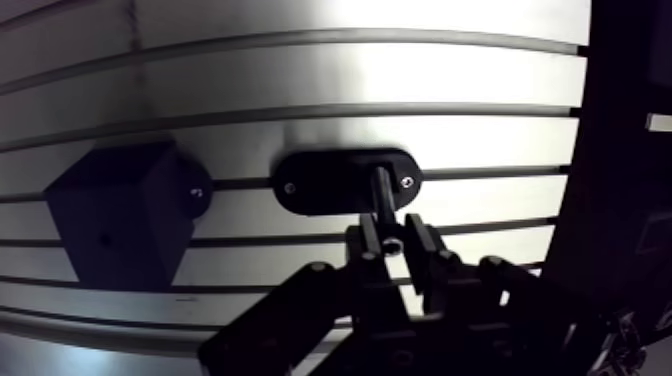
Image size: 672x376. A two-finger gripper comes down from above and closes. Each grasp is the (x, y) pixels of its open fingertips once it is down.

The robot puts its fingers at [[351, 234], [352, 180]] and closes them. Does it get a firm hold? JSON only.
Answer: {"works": false, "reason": "finger_hits_object"}

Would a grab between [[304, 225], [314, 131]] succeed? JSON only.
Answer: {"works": true}

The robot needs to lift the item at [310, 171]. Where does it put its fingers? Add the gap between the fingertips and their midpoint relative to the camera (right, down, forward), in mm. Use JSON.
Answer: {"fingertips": [[340, 217], [350, 140]], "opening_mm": 60, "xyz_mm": [17, -8, 269]}

